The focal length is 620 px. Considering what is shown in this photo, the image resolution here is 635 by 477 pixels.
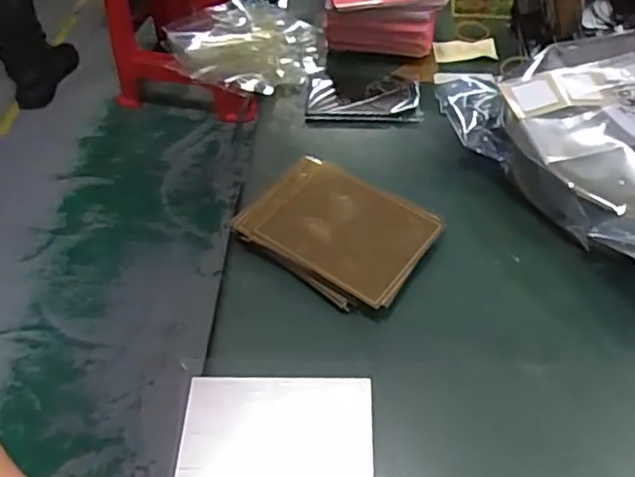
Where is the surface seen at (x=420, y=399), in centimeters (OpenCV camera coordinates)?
(5.7, 8.8, 33.9)

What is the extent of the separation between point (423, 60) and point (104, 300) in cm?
99.1

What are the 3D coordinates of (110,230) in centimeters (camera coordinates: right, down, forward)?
(-46.9, -1.8, 141.8)

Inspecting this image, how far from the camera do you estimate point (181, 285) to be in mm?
1324

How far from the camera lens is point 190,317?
1.277 meters

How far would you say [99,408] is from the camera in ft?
3.736

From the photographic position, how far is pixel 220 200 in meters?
1.439

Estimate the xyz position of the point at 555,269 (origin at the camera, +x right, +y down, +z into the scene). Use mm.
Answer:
(151, 20, 388)

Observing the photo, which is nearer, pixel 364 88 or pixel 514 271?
pixel 514 271

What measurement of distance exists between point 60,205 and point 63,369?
1.451ft

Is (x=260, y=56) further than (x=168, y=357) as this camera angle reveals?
No

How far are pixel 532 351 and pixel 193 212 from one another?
116.4 cm

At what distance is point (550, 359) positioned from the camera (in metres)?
0.345

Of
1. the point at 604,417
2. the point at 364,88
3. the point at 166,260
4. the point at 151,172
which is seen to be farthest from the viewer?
the point at 151,172

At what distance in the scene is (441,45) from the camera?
1.781 ft

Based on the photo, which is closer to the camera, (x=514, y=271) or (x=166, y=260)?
(x=514, y=271)

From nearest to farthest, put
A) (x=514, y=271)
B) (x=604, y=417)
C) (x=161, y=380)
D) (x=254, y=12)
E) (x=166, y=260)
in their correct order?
(x=604, y=417), (x=514, y=271), (x=254, y=12), (x=161, y=380), (x=166, y=260)

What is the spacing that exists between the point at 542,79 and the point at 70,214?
1.253m

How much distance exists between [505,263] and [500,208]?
47mm

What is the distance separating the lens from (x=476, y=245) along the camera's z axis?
0.403m

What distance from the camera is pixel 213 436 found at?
0.330m

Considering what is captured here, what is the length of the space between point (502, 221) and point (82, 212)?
1.240 metres

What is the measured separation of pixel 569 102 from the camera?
41.7 centimetres
